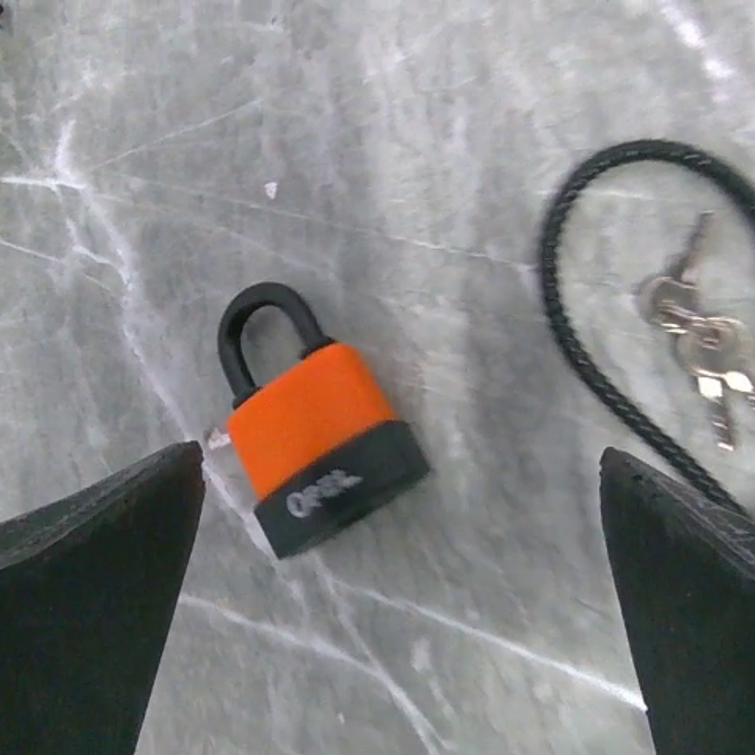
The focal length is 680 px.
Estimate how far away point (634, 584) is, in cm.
12.3
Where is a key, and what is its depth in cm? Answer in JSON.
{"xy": [714, 346], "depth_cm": 17.1}
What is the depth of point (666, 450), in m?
0.170
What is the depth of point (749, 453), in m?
0.170
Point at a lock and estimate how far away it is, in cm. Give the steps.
Position in the image: (324, 444)
Opposite edges: (231, 443), (368, 370)
Span in the image = √((368 - 231)² + (443 - 370)²) = 155 px
Physical span ≈ 4.3 cm
Distance = focal length · physical span / span in the image = 680 · 4.3 / 155 = 18.9 cm
